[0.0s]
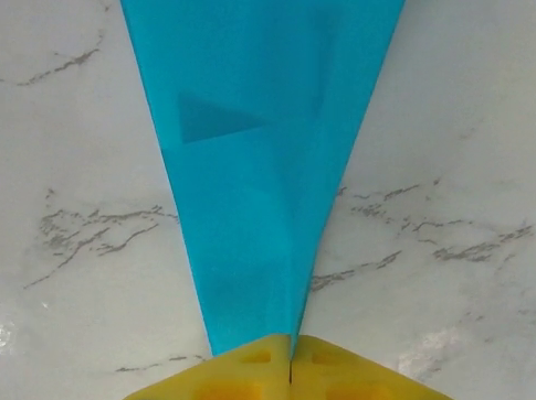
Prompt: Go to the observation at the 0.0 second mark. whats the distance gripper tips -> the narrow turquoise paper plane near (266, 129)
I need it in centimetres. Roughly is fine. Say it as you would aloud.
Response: six centimetres

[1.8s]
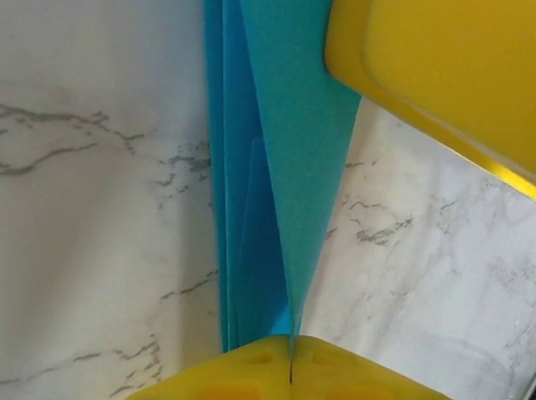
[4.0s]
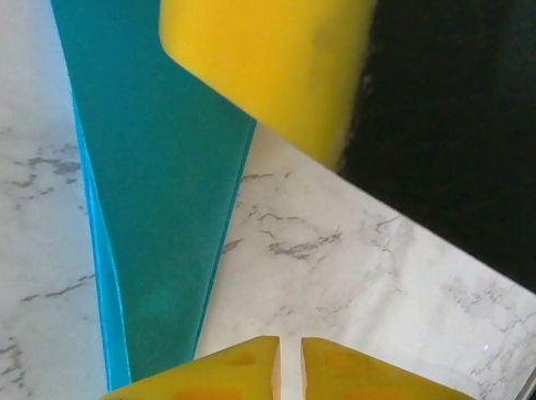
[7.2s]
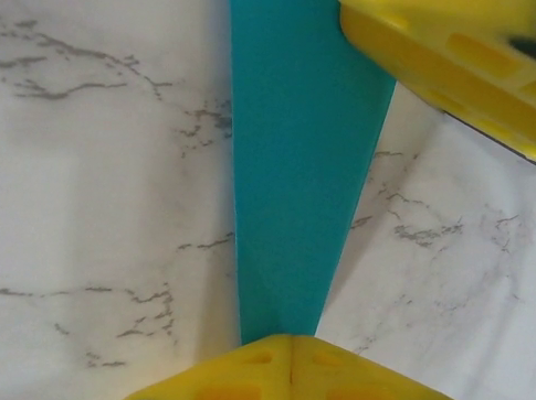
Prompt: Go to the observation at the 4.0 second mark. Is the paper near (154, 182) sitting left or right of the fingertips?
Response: left

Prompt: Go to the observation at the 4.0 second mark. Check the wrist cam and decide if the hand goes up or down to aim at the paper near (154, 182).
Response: up

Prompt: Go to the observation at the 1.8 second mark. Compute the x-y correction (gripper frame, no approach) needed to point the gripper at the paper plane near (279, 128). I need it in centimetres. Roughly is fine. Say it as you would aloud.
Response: left: zero centimetres, up: five centimetres

